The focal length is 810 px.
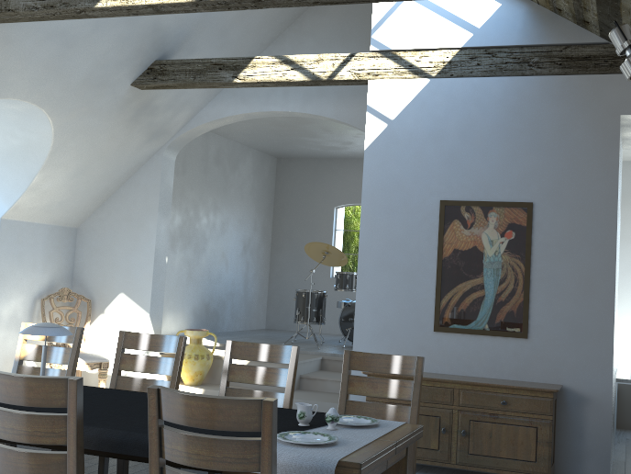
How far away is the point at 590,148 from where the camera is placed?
6090 mm

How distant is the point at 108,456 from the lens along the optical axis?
3320mm

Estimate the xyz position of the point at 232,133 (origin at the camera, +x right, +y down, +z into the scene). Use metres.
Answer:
(-1.21, -1.52, 11.99)

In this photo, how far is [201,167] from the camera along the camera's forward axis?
38.6 feet

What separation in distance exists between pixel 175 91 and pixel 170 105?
21 cm

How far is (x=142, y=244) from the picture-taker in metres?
8.97

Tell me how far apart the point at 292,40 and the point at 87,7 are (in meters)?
3.32

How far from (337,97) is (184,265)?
13.8ft

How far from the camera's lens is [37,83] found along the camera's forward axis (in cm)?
688

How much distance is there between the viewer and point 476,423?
593cm

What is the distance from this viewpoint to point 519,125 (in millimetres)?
6301

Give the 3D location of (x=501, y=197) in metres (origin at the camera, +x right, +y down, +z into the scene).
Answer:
(1.46, -0.31, 6.31)

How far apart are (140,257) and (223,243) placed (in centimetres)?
356

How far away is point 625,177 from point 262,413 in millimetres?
10659

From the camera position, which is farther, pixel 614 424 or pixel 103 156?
pixel 103 156

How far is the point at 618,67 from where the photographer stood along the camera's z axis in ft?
19.9

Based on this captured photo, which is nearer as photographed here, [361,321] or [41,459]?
[41,459]

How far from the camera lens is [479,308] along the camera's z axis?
20.7 ft

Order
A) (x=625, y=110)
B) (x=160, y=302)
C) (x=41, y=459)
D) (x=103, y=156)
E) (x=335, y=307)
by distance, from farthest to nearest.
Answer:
(x=335, y=307) > (x=160, y=302) > (x=103, y=156) > (x=625, y=110) > (x=41, y=459)

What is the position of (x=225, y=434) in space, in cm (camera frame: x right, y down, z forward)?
(-37, 80, 339)

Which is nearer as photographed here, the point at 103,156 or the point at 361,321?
the point at 361,321

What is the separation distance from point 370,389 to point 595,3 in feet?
10.0

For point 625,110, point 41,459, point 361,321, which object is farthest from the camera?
point 361,321
